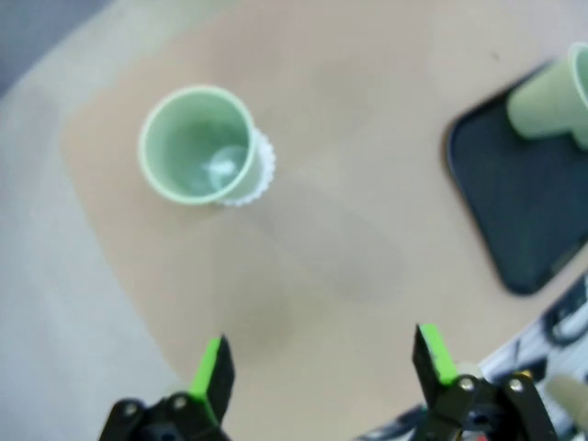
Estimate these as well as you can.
<question>Estimate the distance between the camera and the spot at (280,91).
A: 38 cm
B: 57 cm</question>
<answer>A</answer>
<question>I want to know how far the spot at (498,33) is from the camera.
A: 11 cm
B: 38 cm
C: 20 cm
D: 71 cm</question>
<answer>B</answer>
<question>distance from the spot at (565,194) to the cup at pixel (195,143)?
A: 101 cm
B: 51 cm
C: 13 cm
D: 26 cm</question>
<answer>B</answer>
<question>What distance is the spot at (116,193) from the camera at?
A: 10 cm
B: 19 cm
C: 39 cm</question>
<answer>C</answer>
<question>Looking at this photo, what's the depth of the cup at pixel (195,143)?
A: 32 cm
B: 21 cm</question>
<answer>A</answer>
<question>distance from camera to the spot at (565,194)?
A: 38 cm
B: 59 cm</question>
<answer>A</answer>
<question>Could you work out the distance between the spot at (547,209) and the spot at (498,33)?
A: 103 cm
B: 27 cm
C: 53 cm</question>
<answer>B</answer>
<question>Please give distance of the spot at (551,176) from the spot at (104,249).
A: 64 cm
B: 113 cm</question>
<answer>A</answer>
